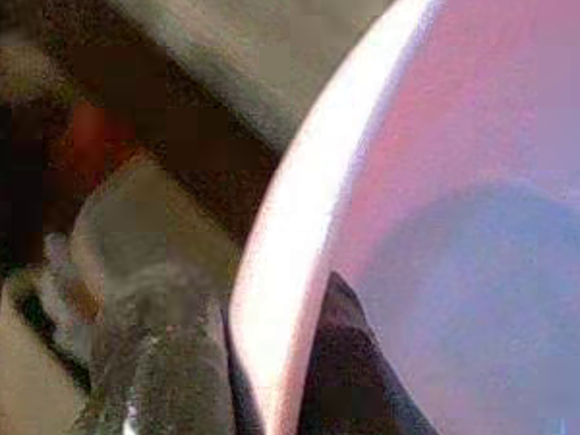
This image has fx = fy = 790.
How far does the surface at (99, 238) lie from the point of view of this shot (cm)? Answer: roughly 89.7 centimetres
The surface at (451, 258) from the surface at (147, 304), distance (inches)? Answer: roughly 2.6 inches
